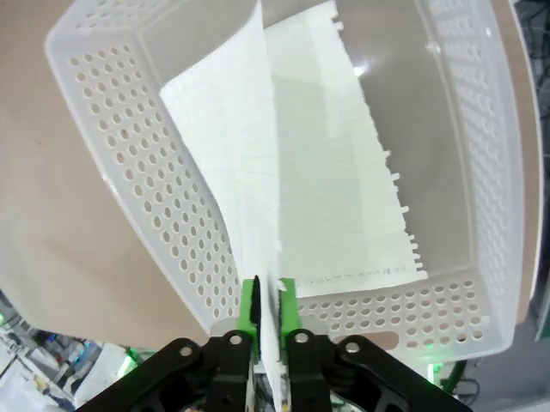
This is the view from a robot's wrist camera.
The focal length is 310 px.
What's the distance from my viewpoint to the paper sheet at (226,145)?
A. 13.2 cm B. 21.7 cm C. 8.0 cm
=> B
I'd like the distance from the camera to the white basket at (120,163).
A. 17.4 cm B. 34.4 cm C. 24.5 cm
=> A
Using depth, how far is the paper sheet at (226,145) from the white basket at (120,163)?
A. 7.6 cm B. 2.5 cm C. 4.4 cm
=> A
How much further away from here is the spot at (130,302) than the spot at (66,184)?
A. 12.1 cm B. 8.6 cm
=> B
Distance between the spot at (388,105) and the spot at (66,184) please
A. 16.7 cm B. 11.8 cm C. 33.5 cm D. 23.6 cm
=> C
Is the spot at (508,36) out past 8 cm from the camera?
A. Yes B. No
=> A
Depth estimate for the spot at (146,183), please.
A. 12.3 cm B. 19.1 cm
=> B
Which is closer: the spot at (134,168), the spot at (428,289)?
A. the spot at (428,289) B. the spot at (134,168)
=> B
